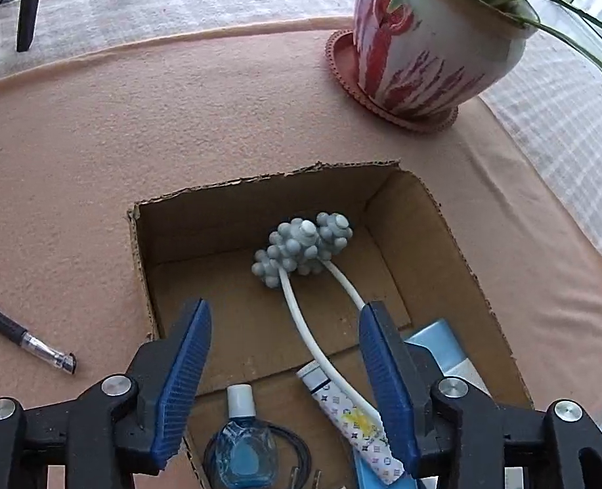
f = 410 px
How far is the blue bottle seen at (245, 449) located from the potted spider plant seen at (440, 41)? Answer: Around 291 mm
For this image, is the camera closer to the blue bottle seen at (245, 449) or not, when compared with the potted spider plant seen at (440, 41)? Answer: Yes
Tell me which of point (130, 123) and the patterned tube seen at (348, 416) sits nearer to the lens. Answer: The patterned tube seen at (348, 416)
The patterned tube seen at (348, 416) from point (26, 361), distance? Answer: Around 178 mm
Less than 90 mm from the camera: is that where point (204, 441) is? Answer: No
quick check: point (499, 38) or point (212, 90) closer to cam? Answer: Point (499, 38)
